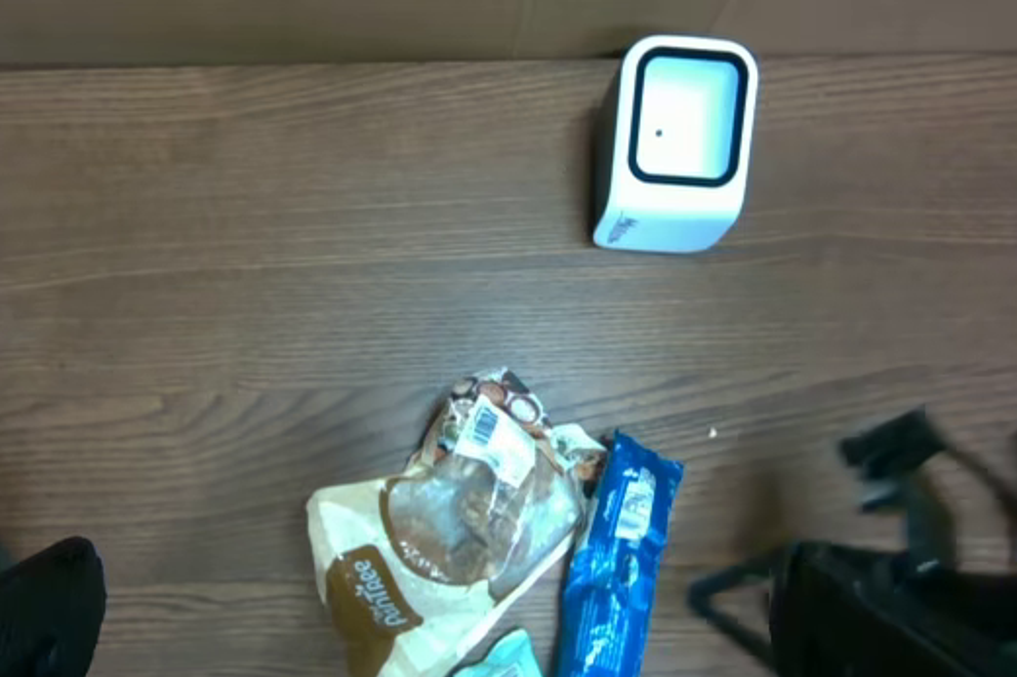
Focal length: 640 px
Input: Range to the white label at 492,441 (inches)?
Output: 15.8 inches
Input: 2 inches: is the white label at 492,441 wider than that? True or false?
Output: false
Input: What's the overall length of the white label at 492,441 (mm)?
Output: 50 millimetres
